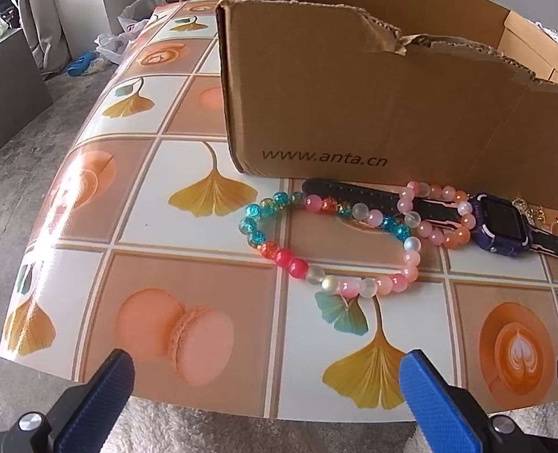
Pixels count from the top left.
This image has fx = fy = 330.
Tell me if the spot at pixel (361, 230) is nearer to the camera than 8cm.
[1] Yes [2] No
[2] No
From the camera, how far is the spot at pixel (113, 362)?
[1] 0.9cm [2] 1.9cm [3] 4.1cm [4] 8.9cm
[4] 8.9cm
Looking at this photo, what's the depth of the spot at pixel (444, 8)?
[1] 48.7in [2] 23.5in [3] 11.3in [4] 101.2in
[3] 11.3in
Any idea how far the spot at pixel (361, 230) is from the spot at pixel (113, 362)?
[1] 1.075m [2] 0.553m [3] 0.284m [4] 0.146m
[4] 0.146m
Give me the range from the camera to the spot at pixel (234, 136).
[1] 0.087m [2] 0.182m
[2] 0.182m
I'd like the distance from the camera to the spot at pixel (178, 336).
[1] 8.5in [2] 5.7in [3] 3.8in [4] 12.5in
[2] 5.7in
